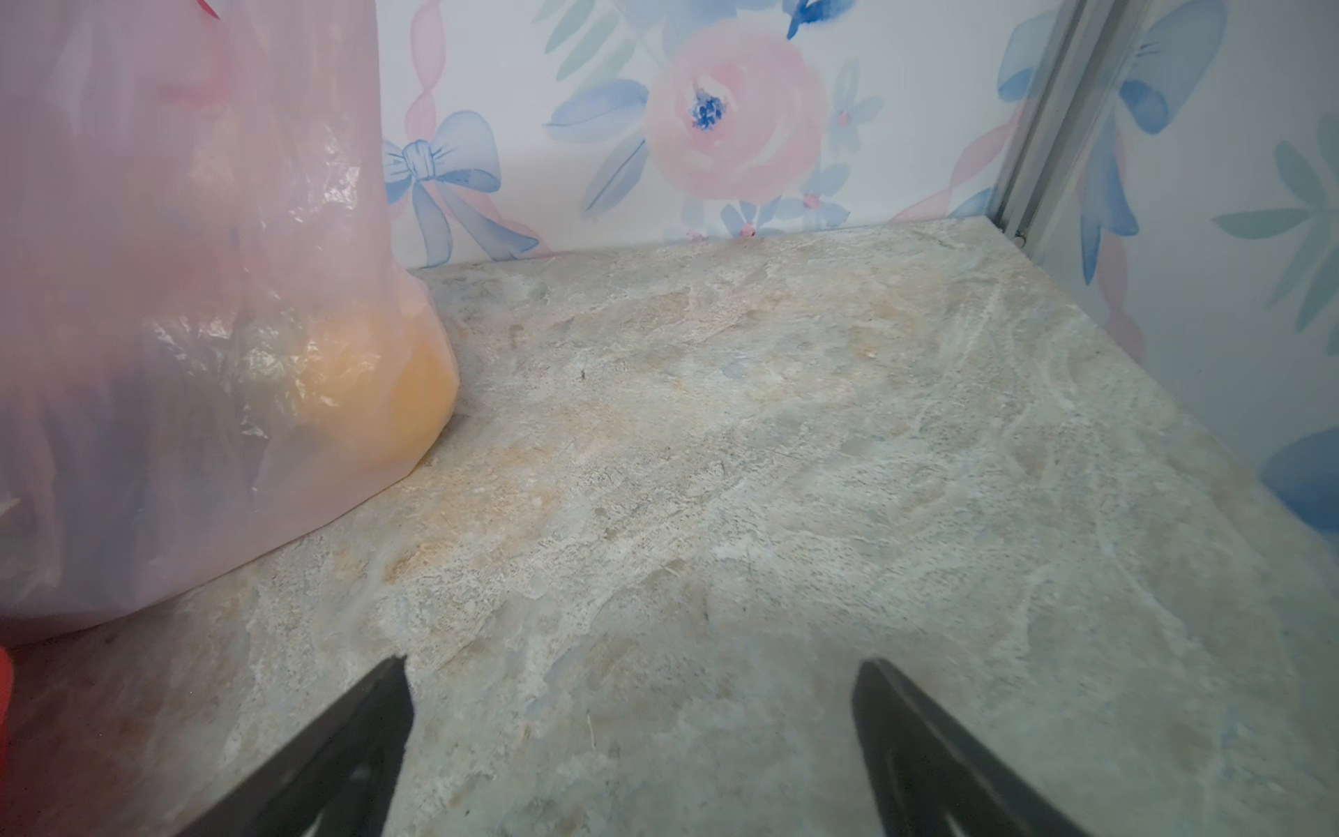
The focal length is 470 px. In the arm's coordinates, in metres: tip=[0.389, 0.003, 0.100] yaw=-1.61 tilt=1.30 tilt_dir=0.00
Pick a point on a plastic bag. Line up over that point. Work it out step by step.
Plastic bag: at (230, 379)
Going straight down, the gripper lands at: (660, 796)
Gap right in the picture ≈ -0.168 m
Gap up in the picture ≈ 0.123 m
Picture right, in the arm's axes = (cos(yaw), sin(yaw)) = (cos(-1.61), sin(-1.61)) = (-0.039, -0.999)
Picture up, in the arm's axes = (-sin(yaw), cos(yaw)) = (0.999, -0.039)
Move = gap right × picture right + gap up × picture up = -0.168 × (-0.039, -0.999) + 0.123 × (0.999, -0.039) = (0.129, 0.163) m
New position = tip + move = (0.389, 0.003) + (0.129, 0.163) = (0.518, 0.166) m
Length of the move = √(0.129² + 0.163²) = 0.208 m
Lined up to begin with (within 0.02 m)? 0.208 ≥ 0.02, so no
